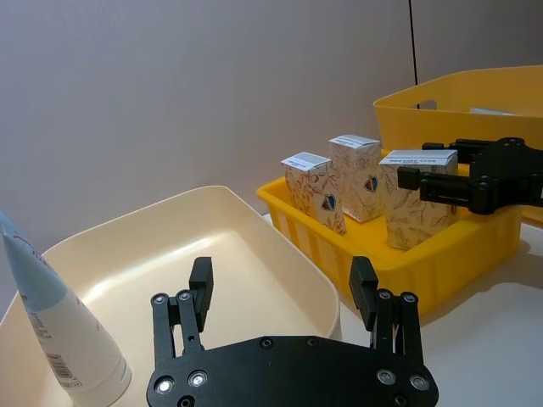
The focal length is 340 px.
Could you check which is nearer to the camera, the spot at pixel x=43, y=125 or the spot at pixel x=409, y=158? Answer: The spot at pixel x=409, y=158.
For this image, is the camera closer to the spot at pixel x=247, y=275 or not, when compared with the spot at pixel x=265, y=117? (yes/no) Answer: Yes.
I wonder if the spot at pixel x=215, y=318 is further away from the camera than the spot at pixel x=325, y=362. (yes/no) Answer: Yes.
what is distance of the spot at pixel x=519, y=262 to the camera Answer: 29.8 cm.
